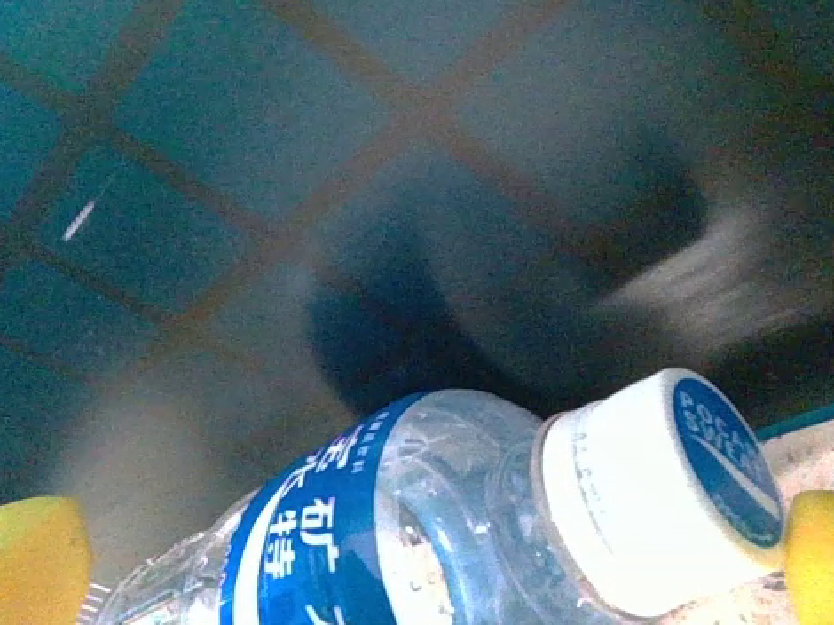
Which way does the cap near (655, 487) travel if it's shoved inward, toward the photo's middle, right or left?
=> left
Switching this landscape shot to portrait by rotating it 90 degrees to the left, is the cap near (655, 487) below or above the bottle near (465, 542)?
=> above
